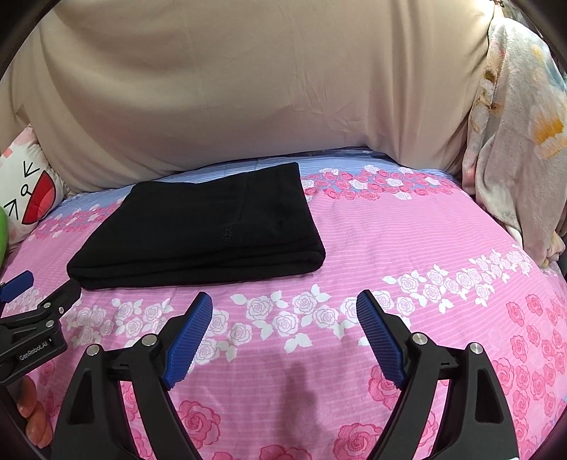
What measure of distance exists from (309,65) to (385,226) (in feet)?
0.981

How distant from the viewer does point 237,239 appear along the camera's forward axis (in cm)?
18.0

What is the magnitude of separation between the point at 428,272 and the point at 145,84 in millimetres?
521

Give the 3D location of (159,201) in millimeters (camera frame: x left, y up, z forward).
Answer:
(174, 49, 266)

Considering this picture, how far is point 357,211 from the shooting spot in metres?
0.309

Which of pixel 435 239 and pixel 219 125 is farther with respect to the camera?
pixel 219 125

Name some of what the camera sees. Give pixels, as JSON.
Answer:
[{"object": "floral blanket", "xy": [521, 142]}]

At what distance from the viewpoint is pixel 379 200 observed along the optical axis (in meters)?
0.339

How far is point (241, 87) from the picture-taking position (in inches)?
12.10

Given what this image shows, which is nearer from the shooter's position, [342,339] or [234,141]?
[342,339]

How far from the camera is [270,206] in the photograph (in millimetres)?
221

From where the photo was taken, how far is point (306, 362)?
0.454ft

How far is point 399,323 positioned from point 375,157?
1.606 feet

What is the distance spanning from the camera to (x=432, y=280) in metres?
0.190

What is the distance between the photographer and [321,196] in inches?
13.58

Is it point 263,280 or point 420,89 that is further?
point 420,89

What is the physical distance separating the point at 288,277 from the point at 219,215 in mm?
93

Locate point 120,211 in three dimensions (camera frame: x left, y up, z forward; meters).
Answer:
(0.245, 0.038, 0.258)
